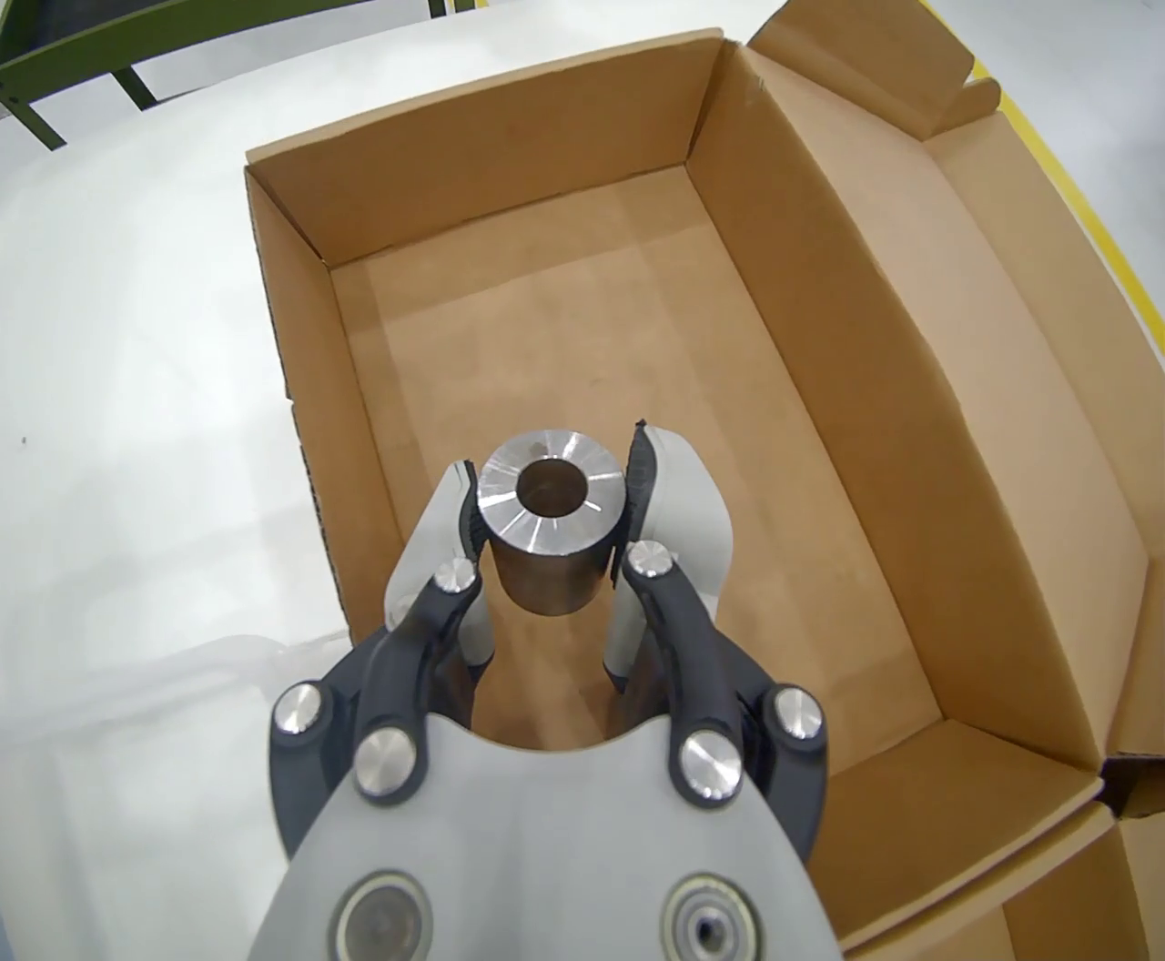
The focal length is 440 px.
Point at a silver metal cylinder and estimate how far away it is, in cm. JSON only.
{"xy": [552, 531], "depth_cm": 10.6}
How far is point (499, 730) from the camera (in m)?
0.177
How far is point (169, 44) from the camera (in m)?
0.503
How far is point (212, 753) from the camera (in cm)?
17.7
